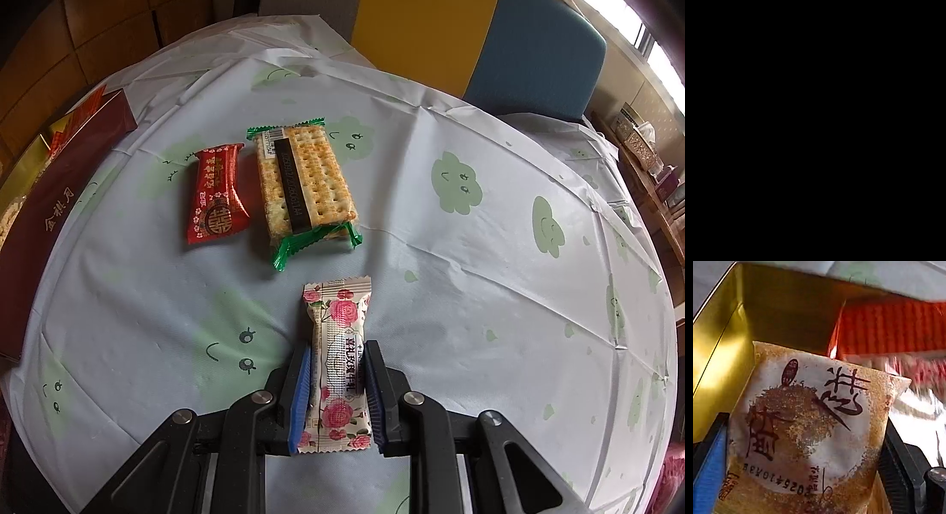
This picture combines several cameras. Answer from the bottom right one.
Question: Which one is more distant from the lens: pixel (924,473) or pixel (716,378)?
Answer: When pixel (924,473) and pixel (716,378) are compared by camera distance, the farther is pixel (716,378).

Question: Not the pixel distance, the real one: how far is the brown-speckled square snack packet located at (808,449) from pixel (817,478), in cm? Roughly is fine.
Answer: The estimated distance from pixel (817,478) to the brown-speckled square snack packet located at (808,449) is 1 cm.

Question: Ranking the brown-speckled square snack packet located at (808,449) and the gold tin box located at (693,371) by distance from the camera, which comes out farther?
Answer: When the brown-speckled square snack packet located at (808,449) and the gold tin box located at (693,371) are compared by camera distance, the farther is the gold tin box.

